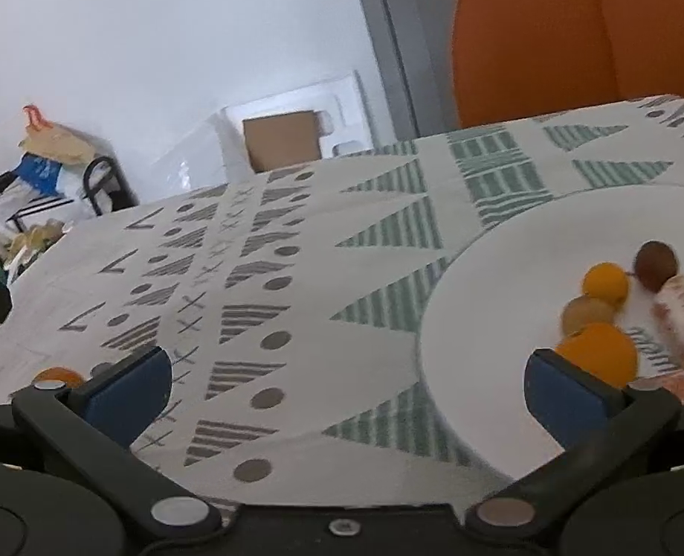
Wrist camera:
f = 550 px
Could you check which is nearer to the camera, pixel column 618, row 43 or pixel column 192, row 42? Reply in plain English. Pixel column 618, row 43.
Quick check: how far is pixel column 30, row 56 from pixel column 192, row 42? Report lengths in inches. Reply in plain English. Looks like 26.3 inches.
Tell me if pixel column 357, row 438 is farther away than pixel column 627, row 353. yes
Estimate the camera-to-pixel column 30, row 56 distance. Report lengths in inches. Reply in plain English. 66.7 inches, roughly.
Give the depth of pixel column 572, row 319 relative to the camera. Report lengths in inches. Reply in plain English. Estimated at 9.5 inches.
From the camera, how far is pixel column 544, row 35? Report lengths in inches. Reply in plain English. Pixel column 544, row 35 sits about 25.8 inches away.
